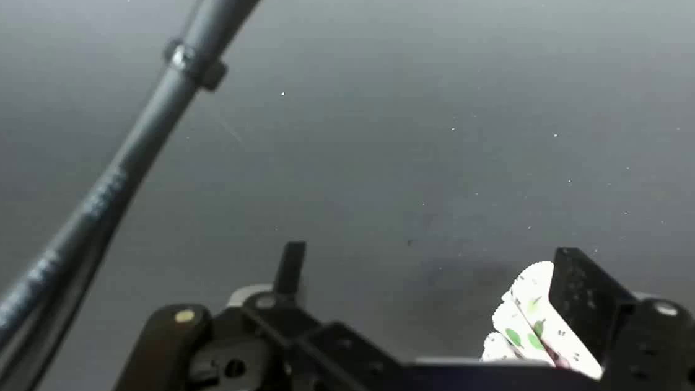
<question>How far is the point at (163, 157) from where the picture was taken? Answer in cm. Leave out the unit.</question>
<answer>53</answer>
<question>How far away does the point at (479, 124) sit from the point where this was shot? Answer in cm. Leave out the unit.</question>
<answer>53</answer>
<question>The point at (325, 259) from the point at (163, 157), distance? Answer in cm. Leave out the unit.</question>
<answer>23</answer>
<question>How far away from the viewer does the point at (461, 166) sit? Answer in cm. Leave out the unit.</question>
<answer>54</answer>
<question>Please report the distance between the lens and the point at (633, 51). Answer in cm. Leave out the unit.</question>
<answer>51</answer>
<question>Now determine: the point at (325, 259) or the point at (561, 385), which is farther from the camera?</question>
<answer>point at (325, 259)</answer>
